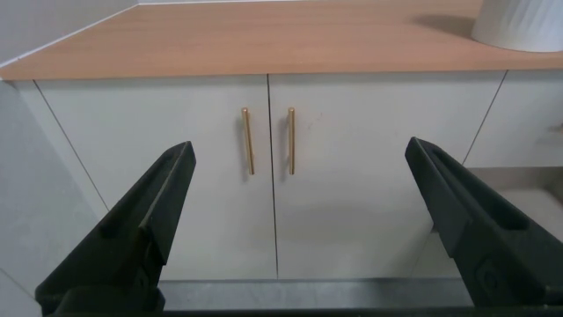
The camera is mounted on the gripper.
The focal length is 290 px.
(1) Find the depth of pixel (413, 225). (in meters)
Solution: Roughly 0.694 meters
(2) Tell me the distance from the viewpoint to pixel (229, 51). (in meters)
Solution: Roughly 0.478 meters
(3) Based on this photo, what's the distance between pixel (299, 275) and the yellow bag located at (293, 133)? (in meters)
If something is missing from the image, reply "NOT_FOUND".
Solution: NOT_FOUND
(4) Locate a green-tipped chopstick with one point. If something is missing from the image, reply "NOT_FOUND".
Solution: NOT_FOUND
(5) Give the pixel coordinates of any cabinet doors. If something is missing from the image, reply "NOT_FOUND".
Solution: (369, 211)
